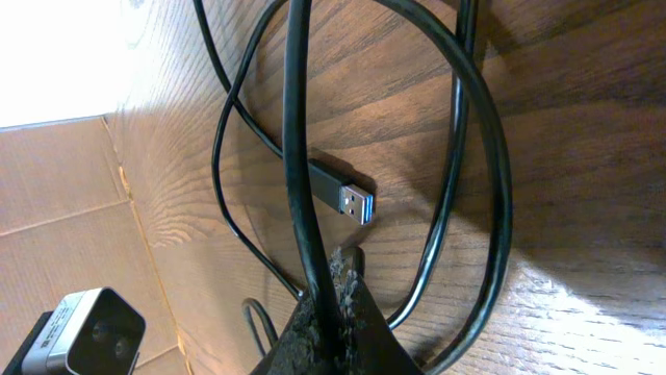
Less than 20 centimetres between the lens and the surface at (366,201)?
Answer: yes
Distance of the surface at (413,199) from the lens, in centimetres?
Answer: 11.4 centimetres
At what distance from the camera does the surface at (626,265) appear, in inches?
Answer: 2.8 inches
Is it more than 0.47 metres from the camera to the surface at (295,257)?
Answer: no
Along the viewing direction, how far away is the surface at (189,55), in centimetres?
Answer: 24.6 centimetres
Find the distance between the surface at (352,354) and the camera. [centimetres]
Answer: 6.0 centimetres
